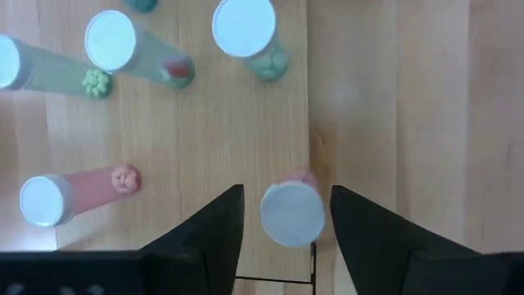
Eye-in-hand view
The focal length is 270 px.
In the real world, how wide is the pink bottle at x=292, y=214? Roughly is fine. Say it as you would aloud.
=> One inch.
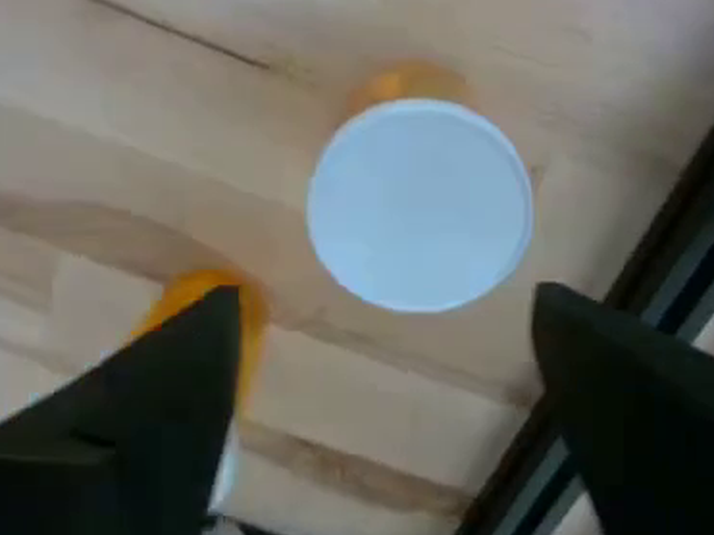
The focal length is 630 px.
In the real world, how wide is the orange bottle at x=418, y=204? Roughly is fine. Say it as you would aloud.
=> Two inches.
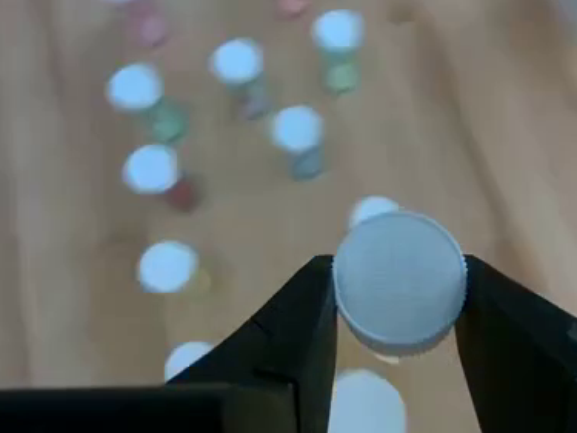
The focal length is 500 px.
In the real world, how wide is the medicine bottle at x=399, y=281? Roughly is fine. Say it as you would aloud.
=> One inch.
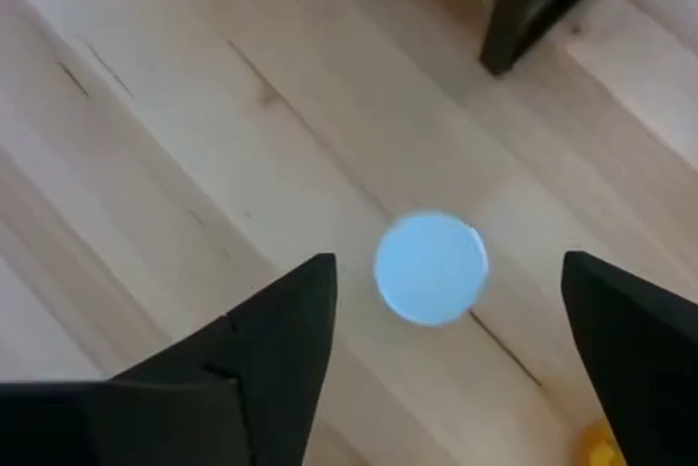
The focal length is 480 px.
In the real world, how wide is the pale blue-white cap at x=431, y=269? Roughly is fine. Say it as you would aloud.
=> One inch.
